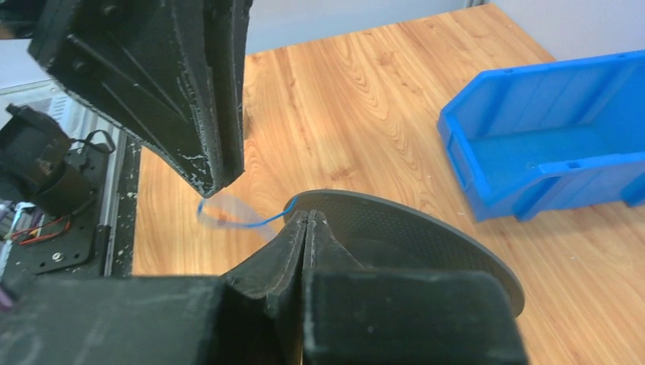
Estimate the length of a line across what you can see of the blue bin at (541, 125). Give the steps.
Actual size ≈ 17.0 cm
Edges: (538, 65), (556, 208)
Size in pixels = sqrt((556 - 538)^2 + (208 - 65)^2) = 144 px
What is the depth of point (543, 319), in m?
0.332
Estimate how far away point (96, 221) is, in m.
0.428
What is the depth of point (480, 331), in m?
0.030
